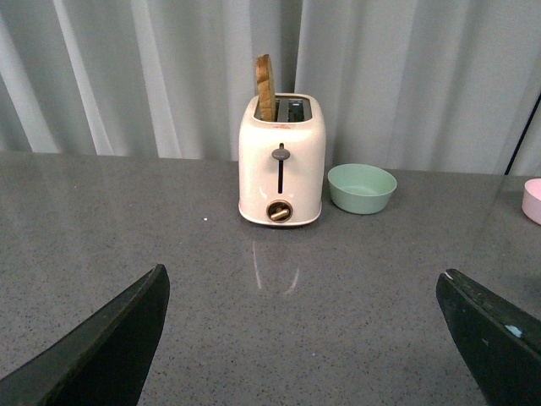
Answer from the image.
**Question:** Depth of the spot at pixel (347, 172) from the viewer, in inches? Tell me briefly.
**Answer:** The range from the camera to the spot at pixel (347, 172) is 25.8 inches.

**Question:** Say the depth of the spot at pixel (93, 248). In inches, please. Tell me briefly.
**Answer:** In this image, the depth of the spot at pixel (93, 248) is roughly 19.7 inches.

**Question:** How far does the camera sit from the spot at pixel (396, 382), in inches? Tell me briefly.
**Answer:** The estimated depth of the spot at pixel (396, 382) from the camera is 12.8 inches.

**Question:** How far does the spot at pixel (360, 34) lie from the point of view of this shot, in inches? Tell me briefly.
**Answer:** The camera is separated from the spot at pixel (360, 34) by 24.0 inches.

